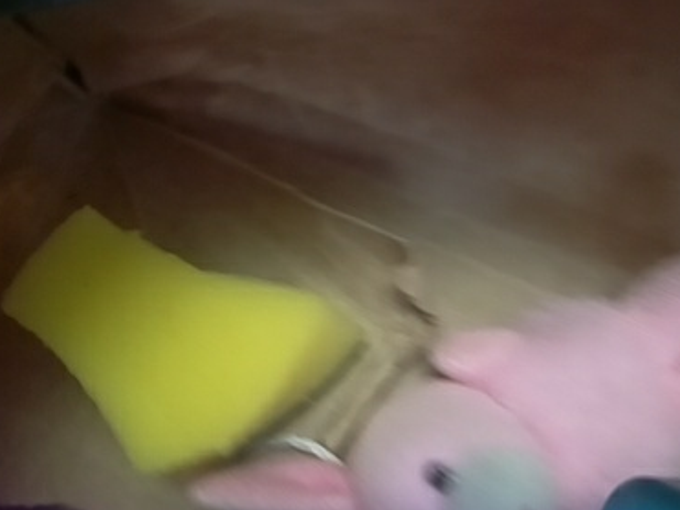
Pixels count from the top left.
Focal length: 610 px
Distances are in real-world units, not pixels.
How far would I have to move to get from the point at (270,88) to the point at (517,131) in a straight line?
Roughly 6 centimetres.

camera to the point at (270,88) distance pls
That's 14 centimetres.

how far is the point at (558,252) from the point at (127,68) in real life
Just about 11 centimetres.

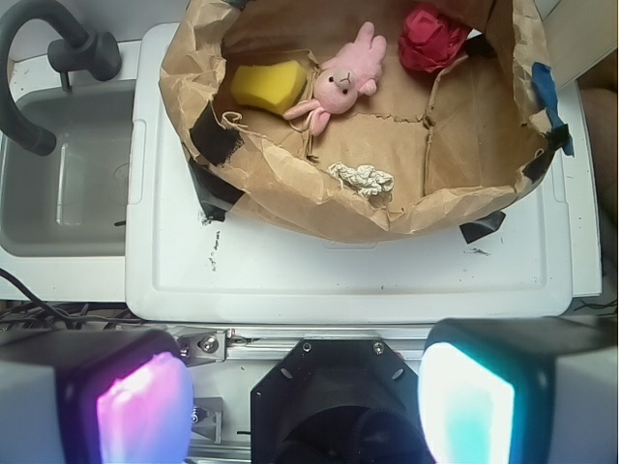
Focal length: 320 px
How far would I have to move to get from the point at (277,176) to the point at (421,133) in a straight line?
Roughly 18 centimetres.

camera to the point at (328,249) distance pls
That's 29 centimetres.

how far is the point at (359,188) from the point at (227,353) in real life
Just about 19 centimetres.

